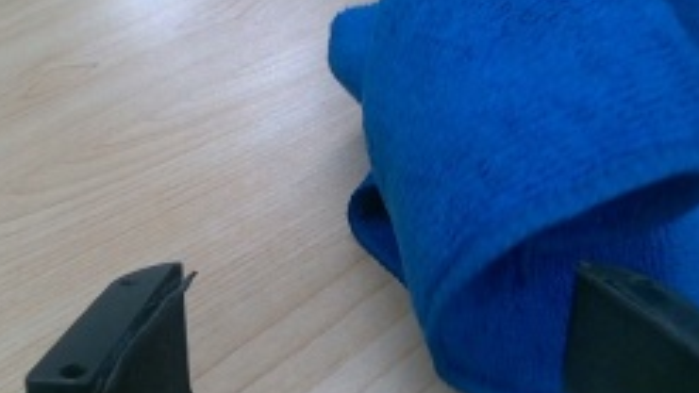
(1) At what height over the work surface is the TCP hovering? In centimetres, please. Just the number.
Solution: 4.0
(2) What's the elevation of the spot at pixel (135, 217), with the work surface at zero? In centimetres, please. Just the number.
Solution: 0.0
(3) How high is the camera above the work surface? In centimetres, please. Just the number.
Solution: 13.4
